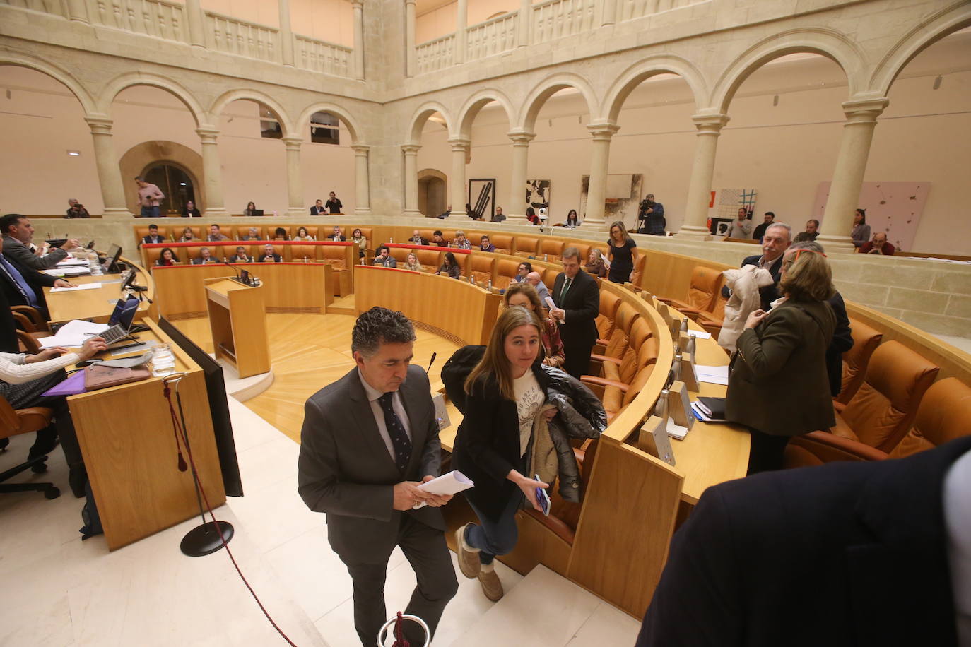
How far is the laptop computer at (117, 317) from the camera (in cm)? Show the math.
Opposite edges: (134, 297), (107, 344)
Actual span ~ 35.6 cm
Apparent span = sqrt((134 - 107)**2 + (344 - 297)**2) = 54 px
Focal length ~ 450 px
Distance from the camera = focal length * actual span / apparent span = 450 * 35.6 / 54 = 296.7 cm
